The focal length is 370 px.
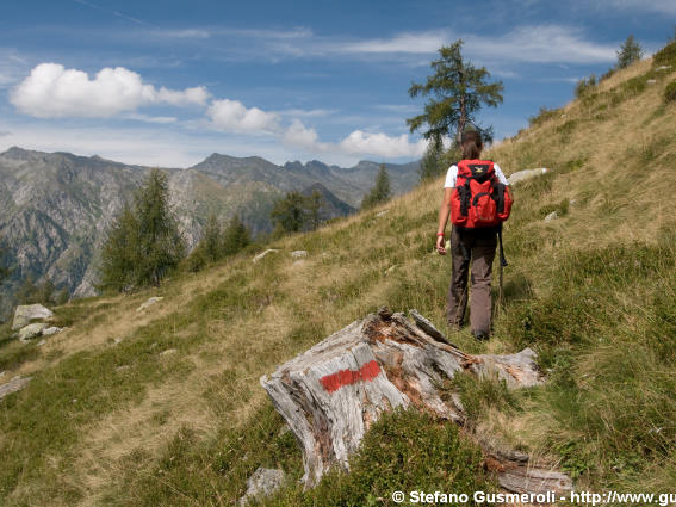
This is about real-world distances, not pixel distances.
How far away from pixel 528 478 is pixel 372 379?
153 cm

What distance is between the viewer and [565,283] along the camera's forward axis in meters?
5.17

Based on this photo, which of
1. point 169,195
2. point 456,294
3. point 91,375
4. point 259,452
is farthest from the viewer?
point 169,195

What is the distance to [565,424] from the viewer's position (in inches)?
114

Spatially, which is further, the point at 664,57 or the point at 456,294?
the point at 664,57

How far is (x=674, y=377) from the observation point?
110 inches

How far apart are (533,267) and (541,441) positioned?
4.21 m

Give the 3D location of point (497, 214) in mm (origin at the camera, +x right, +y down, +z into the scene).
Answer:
(2126, -522, 4839)

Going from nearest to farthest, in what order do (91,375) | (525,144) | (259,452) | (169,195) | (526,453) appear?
(526,453), (259,452), (91,375), (525,144), (169,195)

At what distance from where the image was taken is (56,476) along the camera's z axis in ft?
23.0

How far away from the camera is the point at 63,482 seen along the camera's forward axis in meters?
6.64

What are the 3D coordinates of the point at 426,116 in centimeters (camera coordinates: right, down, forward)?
(663, -1026, 2744)

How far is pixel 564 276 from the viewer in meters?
5.38

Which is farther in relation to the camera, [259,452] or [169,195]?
[169,195]

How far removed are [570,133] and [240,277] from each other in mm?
14470

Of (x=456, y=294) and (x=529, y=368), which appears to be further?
(x=456, y=294)

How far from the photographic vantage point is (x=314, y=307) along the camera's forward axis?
935cm

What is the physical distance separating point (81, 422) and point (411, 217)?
11518 mm

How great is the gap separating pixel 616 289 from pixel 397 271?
514cm

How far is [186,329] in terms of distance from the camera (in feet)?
40.8

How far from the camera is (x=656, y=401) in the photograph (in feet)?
8.73

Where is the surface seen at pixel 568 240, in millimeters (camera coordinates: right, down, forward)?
(4351, -247, 6833)

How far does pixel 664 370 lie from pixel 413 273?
558 centimetres
